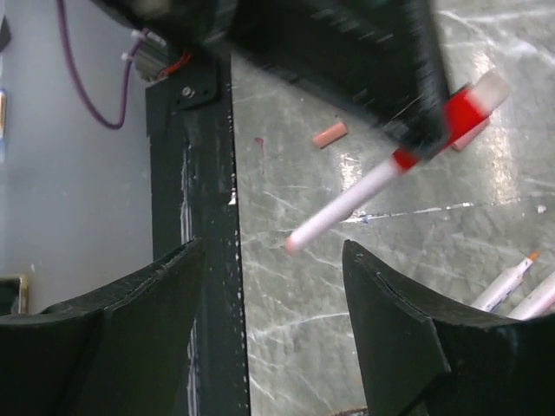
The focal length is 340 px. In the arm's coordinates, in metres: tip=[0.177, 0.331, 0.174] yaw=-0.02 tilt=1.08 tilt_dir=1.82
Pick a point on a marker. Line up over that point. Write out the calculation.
Marker: at (509, 279)
Going straight down, the gripper lands at: (365, 251)
Offset right in the image: about 0.102 m
Offset up in the image: about -0.020 m
Image right, in the arm's axes = (cos(yaw), sin(yaw)) = (cos(-0.02), sin(-0.02)) = (1.000, -0.020)
Image up, in the arm's axes = (-sin(yaw), cos(yaw)) = (0.020, 1.000)
Move = offset right * image right + offset up * image up = 0.102 * (1.000, -0.020) + (-0.020) * (0.020, 1.000) = (0.102, -0.022) m
Goal = tip + move = (0.177, 0.331) + (0.102, -0.022) = (0.279, 0.309) m
Length of the move = sqrt(0.102^2 + (-0.022)^2) = 0.104 m
Lined up before the move (within 0.02 m)? 0.104 >= 0.02, so no
